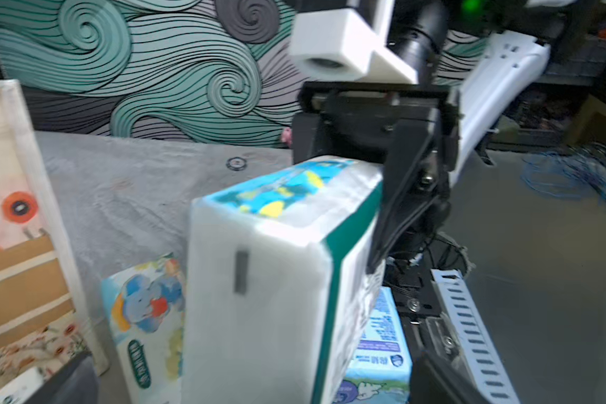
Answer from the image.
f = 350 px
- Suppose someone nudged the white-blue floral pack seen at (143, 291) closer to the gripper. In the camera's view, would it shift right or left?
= right
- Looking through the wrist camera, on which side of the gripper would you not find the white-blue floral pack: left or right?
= right
